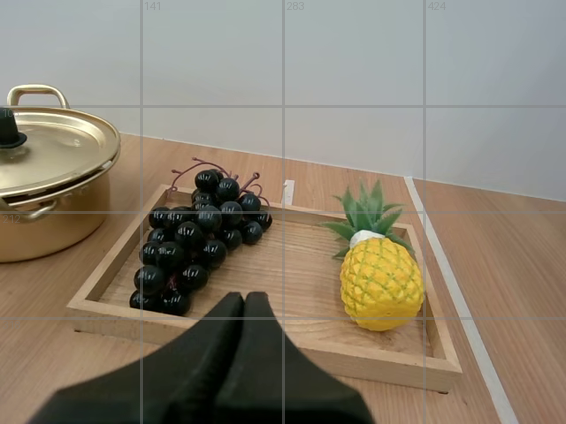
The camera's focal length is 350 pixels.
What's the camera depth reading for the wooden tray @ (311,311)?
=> about 0.266 m
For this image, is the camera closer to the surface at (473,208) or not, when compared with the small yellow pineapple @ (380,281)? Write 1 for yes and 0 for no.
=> 0
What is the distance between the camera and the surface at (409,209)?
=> about 0.418 m
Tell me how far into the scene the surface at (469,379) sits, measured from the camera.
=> about 0.244 m
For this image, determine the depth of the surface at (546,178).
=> about 0.470 m
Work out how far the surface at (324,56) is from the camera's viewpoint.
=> about 0.405 m
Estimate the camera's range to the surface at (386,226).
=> about 0.282 m
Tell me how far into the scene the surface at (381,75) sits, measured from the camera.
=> about 0.411 m
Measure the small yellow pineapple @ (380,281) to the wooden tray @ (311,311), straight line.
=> about 0.065 m
